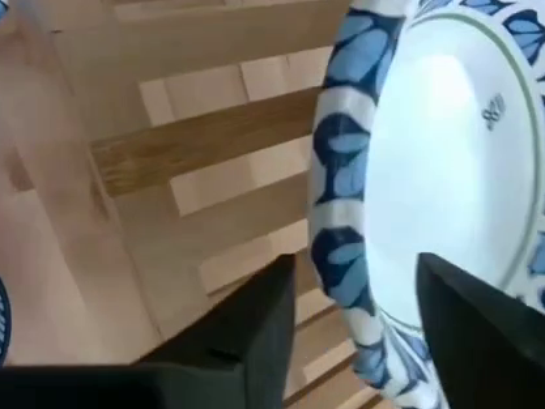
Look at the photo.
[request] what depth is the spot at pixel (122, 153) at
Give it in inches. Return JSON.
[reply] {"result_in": 4.8}
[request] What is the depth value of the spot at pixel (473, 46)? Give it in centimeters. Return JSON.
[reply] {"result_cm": 15.4}
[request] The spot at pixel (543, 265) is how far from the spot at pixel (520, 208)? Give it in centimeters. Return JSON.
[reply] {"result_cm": 2.8}
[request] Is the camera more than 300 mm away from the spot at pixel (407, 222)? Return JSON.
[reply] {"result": false}
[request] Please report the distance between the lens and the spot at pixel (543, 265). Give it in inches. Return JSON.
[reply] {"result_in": 6.9}
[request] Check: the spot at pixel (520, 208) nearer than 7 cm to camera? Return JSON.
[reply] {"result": false}
